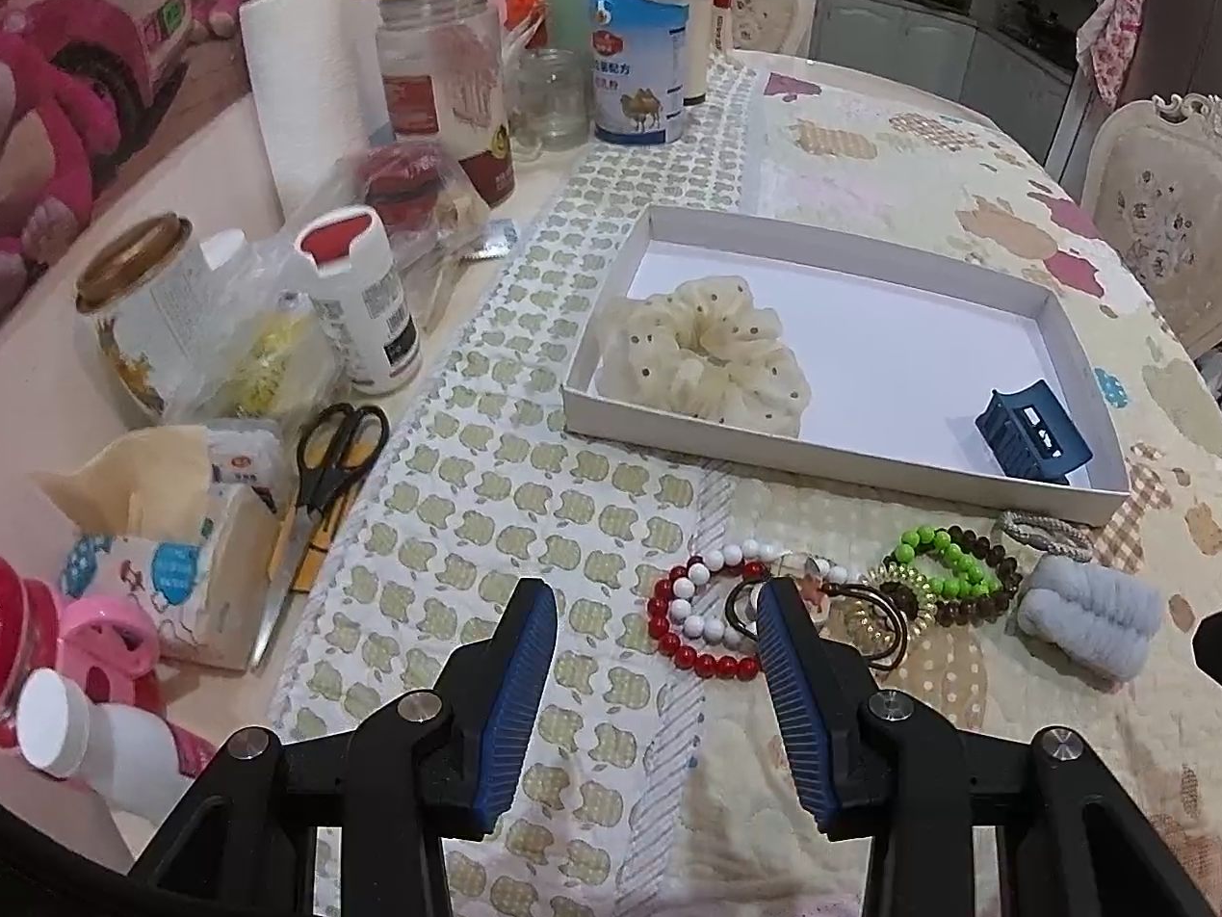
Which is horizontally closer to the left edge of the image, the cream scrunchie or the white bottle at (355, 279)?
The white bottle
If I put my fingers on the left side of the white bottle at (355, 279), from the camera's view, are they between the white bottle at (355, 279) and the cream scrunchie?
No
